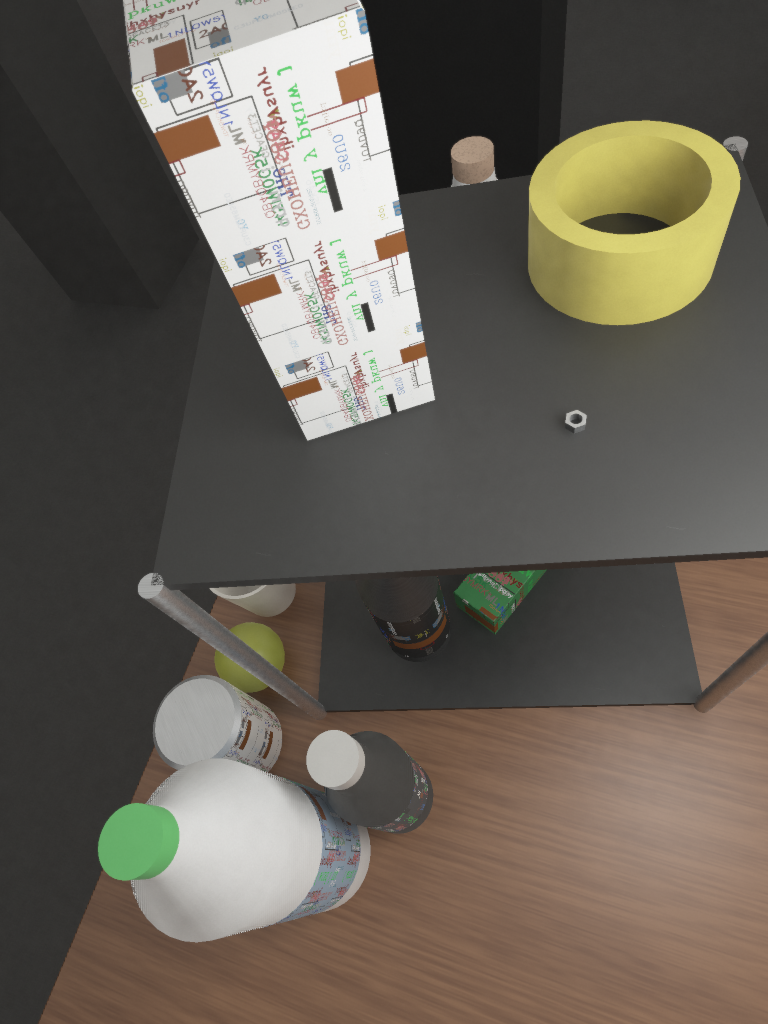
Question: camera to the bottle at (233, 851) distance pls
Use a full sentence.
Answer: Looking through the camera, the bottle at (233, 851) is about 32.0 cm away.

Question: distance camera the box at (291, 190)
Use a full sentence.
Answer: Looking through the camera, the box at (291, 190) is about 23.1 cm away.

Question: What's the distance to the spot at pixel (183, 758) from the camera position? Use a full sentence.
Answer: Along the camera's viewing axis, the spot at pixel (183, 758) is 49.9 cm out.

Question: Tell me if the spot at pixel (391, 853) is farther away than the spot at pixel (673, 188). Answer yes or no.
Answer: yes

